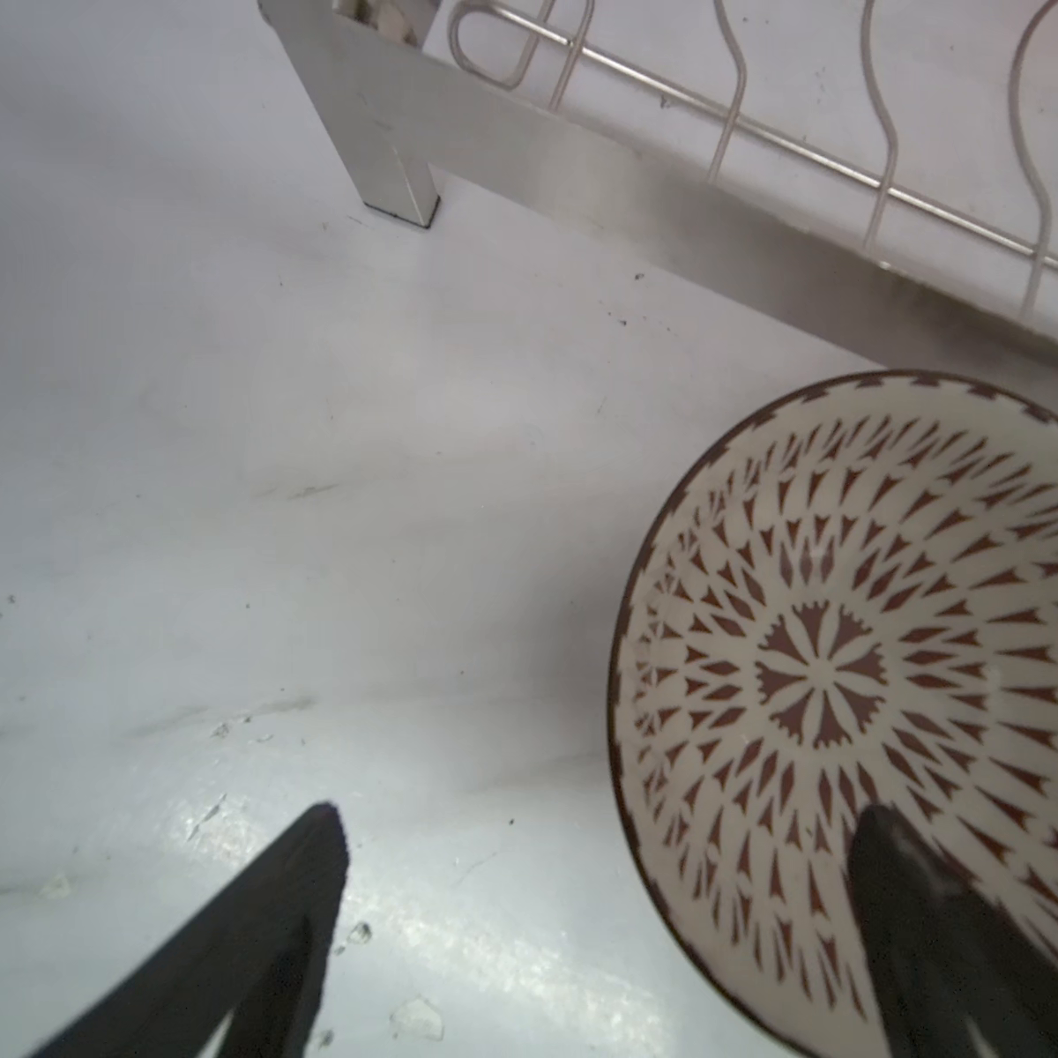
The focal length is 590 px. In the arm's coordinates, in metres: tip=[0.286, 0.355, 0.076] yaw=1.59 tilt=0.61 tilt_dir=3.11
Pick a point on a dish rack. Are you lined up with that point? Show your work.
Dish rack: pixel (540, 112)
Where the gripper would land if it went straight down: (577, 740)
Gap right in the image ~ -0.007 m
Gap up in the image ~ 0.112 m
Image right, in the arm's axes = (cos(yaw), sin(yaw)) = (cos(1.59), sin(1.59)) = (-0.019, 1.000)
Image up, in the arm's axes = (-sin(yaw), cos(yaw)) = (-1.000, -0.019)
Move = gap right * image right + gap up * image up = -0.007 * (-0.019, 1.000) + 0.112 * (-1.000, -0.019) = (-0.112, -0.009) m
New position = tip + move = (0.286, 0.355) + (-0.112, -0.009) = (0.174, 0.346) m
Distance to move = sqrt((-0.112)**2 + (-0.009)**2) = 0.112 m
Lined up (within 0.02 m)? 0.112 >= 0.02, so no
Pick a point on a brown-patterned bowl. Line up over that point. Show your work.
Brown-patterned bowl: pixel (917, 619)
Where the gripper would land if it went straight down: (577, 740)
Gap right in the image ~ 0.086 m
Gap up in the image ~ 0.029 m
Image right, in the arm's axes = (cos(yaw), sin(yaw)) = (cos(1.59), sin(1.59)) = (-0.019, 1.000)
Image up, in the arm's axes = (-sin(yaw), cos(yaw)) = (-1.000, -0.019)
Move = gap right * image right + gap up * image up = 0.086 * (-0.019, 1.000) + 0.029 * (-1.000, -0.019) = (-0.031, 0.085) m
New position = tip + move = (0.286, 0.355) + (-0.031, 0.085) = (0.255, 0.440) m
Distance to move = sqrt((-0.031)**2 + 0.085**2) = 0.090 m
Lined up before the move (within 0.02 m)? 0.090 >= 0.02, so no
